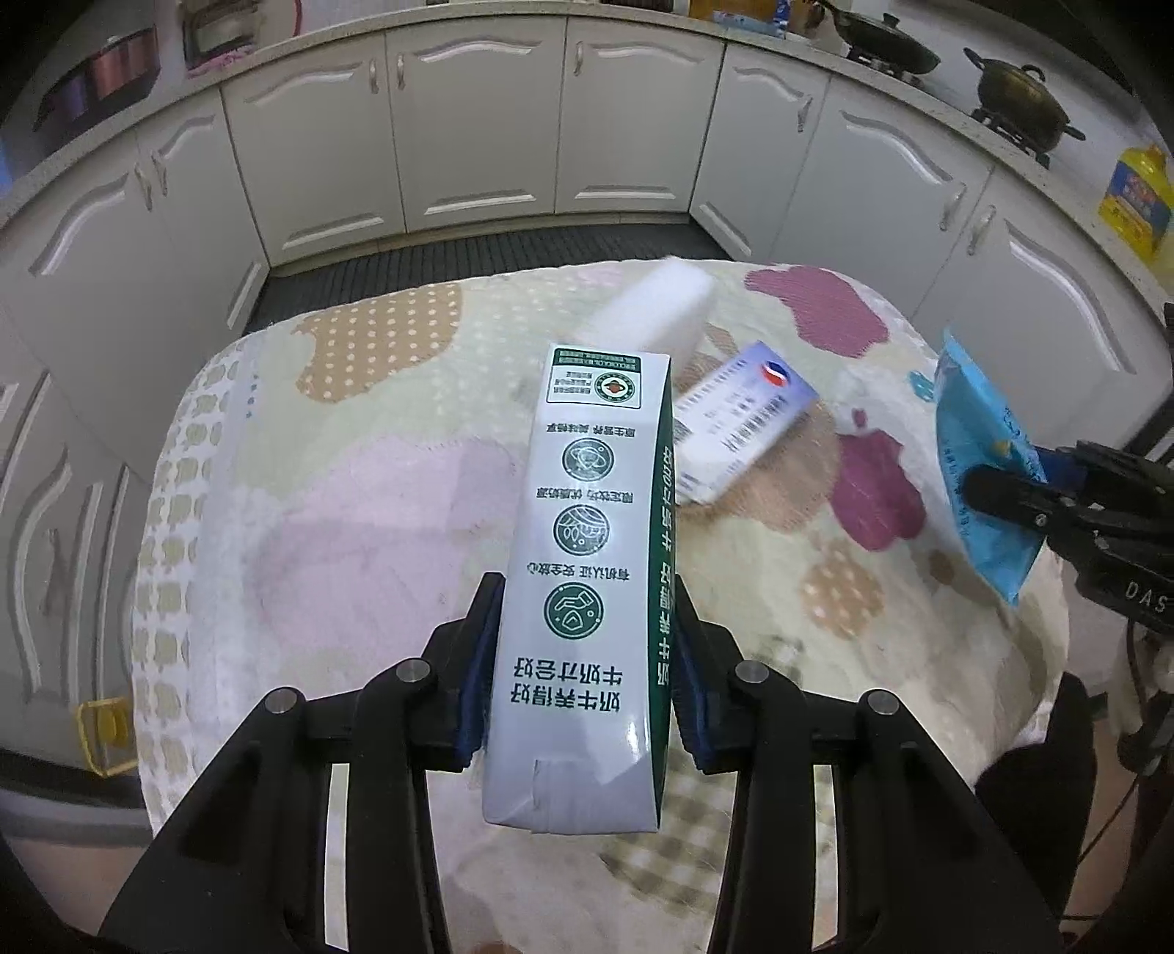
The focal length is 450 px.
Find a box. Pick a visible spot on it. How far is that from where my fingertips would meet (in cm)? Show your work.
Where the fingertips would meet: pixel (580, 599), depth ~ 13.1 cm
Box: pixel (580, 674), depth ~ 8.1 cm
Ahead = object depth - fingertip depth = 8.1 - 13.1 = -5.0 cm
Right of the fingertips ~ 0.0 cm
Down from the fingertips ~ 0.2 cm
Distance = sqrt(ahead**2 + right**2 + down**2) = sqrt((-5.0)**2 + 0.0**2 + 0.2**2) = 5.0 cm
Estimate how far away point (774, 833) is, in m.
0.04
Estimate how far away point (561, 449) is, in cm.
10.5
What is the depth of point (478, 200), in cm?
113.4
